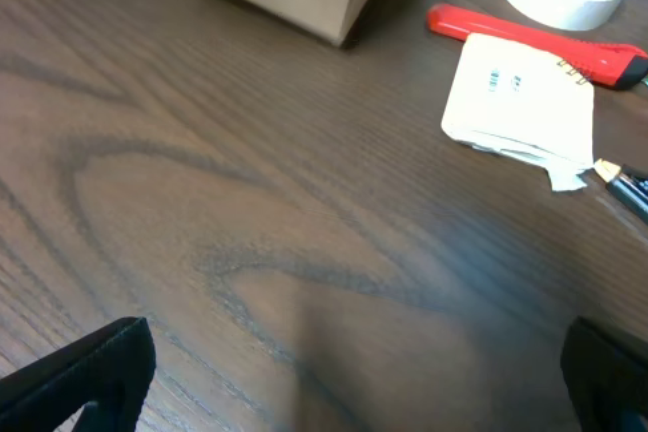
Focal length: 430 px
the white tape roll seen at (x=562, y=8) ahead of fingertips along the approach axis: 25.1 cm
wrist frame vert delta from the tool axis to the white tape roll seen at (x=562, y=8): up: 6.3 cm
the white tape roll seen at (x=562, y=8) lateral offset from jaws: right: 14.1 cm
